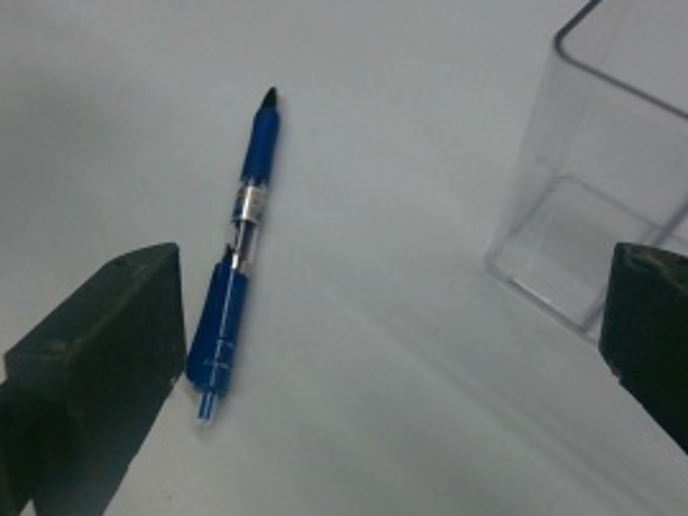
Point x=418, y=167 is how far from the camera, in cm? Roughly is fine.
23 centimeters
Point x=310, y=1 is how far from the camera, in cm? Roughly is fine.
29 centimeters
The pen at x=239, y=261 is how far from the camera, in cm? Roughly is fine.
21 centimeters
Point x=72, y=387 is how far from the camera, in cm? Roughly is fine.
6 centimeters
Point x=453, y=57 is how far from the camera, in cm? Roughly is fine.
27 centimeters
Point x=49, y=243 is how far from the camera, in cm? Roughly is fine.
23 centimeters
